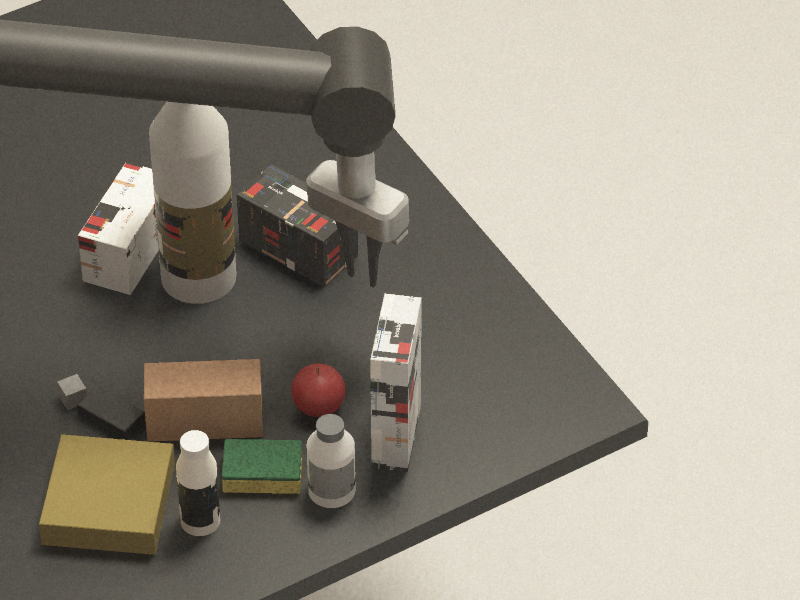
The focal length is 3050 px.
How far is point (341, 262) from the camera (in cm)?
355.6
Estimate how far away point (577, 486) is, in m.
4.295
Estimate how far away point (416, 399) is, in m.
3.363
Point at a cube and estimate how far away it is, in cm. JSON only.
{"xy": [71, 391], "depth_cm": 340.6}
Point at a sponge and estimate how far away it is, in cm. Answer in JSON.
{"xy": [262, 466], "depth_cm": 332.6}
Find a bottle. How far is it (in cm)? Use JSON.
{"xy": [197, 485], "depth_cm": 323.3}
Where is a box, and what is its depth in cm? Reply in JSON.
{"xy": [290, 227], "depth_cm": 351.9}
